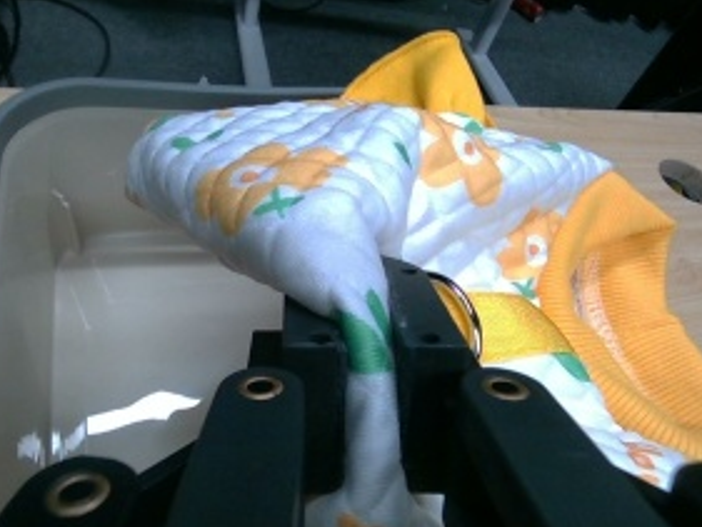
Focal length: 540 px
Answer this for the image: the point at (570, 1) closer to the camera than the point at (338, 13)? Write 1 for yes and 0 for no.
0
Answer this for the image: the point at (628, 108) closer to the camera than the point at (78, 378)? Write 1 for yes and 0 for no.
0
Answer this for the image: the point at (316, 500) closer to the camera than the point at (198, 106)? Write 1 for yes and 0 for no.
1
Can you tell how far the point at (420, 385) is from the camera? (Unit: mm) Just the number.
80
